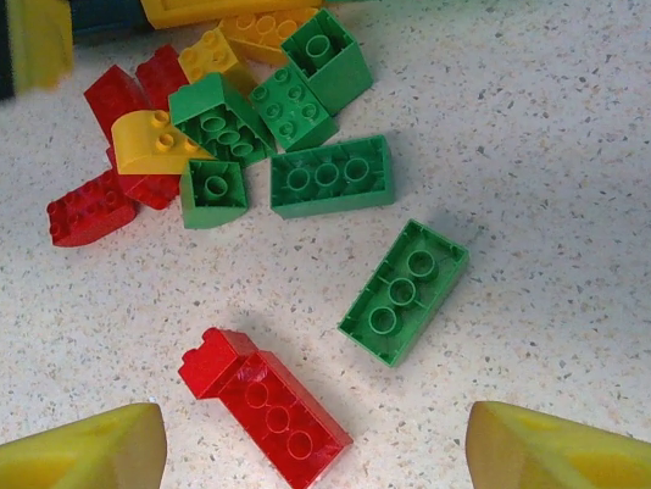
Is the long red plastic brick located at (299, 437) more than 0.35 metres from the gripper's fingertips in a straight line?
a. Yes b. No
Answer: b.
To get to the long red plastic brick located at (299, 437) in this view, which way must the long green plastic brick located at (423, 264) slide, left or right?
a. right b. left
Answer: b.
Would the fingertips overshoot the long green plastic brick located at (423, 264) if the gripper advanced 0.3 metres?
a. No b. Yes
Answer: b.
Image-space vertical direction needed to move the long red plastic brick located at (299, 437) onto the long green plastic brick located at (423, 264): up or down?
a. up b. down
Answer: a.
